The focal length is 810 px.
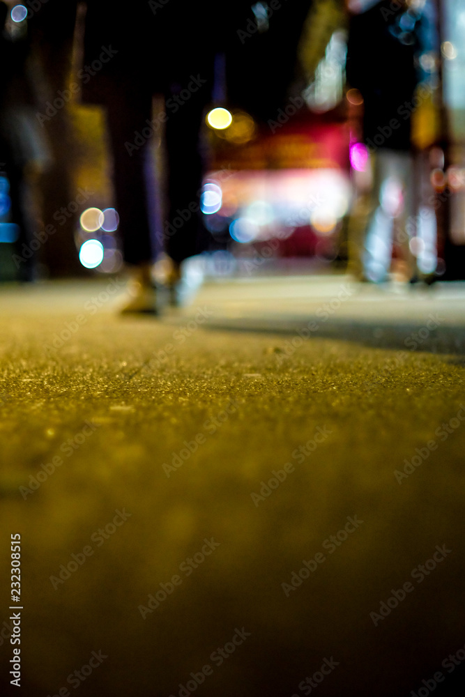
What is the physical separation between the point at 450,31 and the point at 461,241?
1791 mm

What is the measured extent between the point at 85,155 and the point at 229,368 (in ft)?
43.3

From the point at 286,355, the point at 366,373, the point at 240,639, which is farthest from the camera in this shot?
the point at 286,355

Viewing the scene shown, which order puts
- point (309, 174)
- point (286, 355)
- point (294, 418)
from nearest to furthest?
point (294, 418) → point (286, 355) → point (309, 174)

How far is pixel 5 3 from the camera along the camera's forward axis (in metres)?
5.43

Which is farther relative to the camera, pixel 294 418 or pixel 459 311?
pixel 459 311

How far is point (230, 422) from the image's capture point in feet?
5.99

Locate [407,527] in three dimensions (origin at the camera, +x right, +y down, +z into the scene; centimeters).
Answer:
(26, 27, 119)

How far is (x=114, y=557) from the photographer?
1.11 metres

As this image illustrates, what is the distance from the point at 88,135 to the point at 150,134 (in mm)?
12633

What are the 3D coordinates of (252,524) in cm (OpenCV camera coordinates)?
(3, 27, 122)

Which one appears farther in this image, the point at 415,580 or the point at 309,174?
the point at 309,174

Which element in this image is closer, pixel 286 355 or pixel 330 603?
pixel 330 603

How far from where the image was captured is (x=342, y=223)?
14.3 meters

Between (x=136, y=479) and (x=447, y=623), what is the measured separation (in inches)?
25.2

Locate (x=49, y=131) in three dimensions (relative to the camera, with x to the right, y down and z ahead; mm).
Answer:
(-2750, -3269, 12141)

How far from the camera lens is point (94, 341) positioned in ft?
11.8

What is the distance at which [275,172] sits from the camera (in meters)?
16.5

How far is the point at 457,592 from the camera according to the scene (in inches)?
40.4

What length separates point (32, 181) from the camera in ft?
38.1

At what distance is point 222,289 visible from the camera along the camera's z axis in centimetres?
862

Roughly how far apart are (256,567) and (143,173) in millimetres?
3523

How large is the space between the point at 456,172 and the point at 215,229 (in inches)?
346
